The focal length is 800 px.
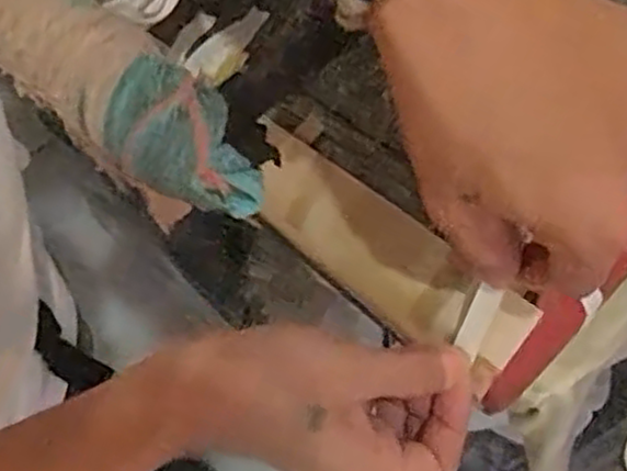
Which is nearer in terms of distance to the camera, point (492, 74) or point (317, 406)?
point (492, 74)

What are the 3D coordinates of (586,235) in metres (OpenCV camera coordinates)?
(0.086, 0.000, 0.252)

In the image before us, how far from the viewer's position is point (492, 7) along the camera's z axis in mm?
247

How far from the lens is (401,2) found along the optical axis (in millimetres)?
239

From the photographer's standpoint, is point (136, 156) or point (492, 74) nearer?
point (492, 74)

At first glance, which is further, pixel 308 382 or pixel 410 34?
pixel 308 382

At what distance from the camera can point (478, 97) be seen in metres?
0.246

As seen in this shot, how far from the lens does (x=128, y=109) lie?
28.4 centimetres

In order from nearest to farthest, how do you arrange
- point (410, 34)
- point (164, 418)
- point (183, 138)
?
point (410, 34), point (183, 138), point (164, 418)

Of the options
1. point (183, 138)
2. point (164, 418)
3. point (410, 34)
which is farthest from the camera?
point (164, 418)

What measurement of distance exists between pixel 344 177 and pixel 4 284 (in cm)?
17.8

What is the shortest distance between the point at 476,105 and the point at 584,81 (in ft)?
0.120

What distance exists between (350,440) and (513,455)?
1.984ft

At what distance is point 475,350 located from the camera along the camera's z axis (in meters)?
0.353

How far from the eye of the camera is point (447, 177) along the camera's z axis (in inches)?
10.31

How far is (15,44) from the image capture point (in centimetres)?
30.4

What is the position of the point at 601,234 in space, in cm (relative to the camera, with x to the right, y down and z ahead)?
(9.1, 0.0, 25.3)

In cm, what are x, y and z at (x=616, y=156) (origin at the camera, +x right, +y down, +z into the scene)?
(9.5, -2.5, 25.3)

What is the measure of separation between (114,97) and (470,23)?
0.127 meters

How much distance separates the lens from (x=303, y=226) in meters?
0.407

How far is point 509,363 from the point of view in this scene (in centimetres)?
35.9

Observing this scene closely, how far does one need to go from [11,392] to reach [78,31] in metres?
0.215

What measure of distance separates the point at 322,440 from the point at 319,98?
0.609 feet
